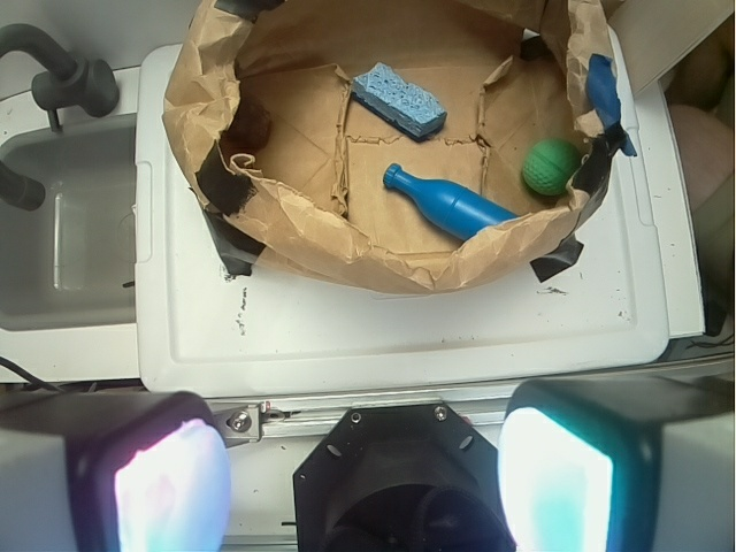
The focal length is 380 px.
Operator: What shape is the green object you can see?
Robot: Round, like a ball.
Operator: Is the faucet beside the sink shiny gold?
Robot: No, it's dark grey.
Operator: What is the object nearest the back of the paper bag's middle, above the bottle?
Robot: It's a blue sponge.
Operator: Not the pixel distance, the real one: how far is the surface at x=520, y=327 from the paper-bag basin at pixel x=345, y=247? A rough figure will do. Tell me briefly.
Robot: Roughly 18 cm in a straight line.
